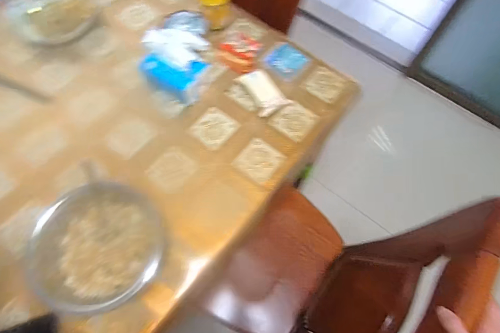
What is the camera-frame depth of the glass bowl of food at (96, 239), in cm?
52.2
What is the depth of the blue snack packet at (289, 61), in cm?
70.9
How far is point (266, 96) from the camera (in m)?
0.65
